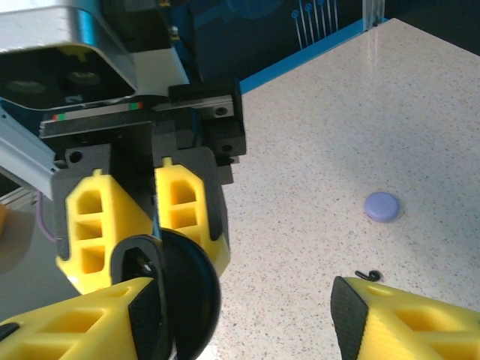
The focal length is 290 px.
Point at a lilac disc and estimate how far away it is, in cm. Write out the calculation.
Position in the image: (381, 206)
Edges: (378, 221), (385, 192)
Apparent span = √((385 - 378)² + (221 - 192)²) = 30 px
Real span ≈ 4.8 cm
Depth = focal length × real span / apparent span = 290 × 4.8 / 30 = 46.4 cm
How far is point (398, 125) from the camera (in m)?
0.542
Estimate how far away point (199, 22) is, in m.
0.671
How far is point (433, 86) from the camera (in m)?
0.572
